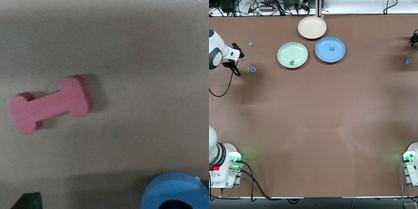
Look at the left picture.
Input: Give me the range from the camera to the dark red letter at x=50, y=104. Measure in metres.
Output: 0.154
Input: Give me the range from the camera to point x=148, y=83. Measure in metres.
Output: 0.150
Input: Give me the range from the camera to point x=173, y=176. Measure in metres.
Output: 0.154
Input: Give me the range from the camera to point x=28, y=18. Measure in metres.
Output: 0.154
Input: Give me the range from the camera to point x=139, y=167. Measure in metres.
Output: 0.159
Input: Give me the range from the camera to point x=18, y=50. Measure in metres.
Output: 0.158
